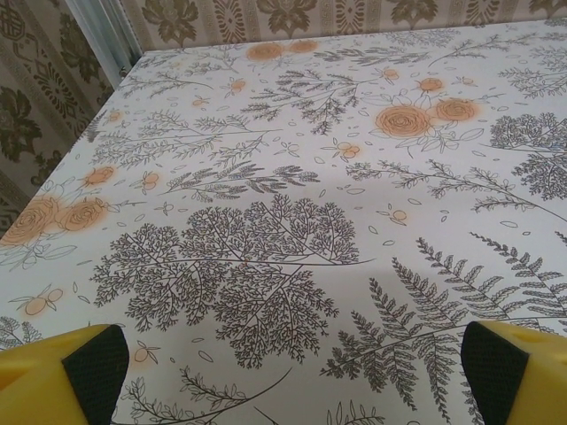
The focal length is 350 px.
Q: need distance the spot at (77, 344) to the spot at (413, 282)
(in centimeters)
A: 15.0
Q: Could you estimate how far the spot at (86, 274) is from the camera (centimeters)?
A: 20.6
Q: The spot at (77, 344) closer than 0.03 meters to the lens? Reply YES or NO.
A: NO.
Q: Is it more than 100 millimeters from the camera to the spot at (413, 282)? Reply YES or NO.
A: YES.
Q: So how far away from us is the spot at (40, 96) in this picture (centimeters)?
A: 34.2
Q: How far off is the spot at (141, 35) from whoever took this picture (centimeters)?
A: 43.1
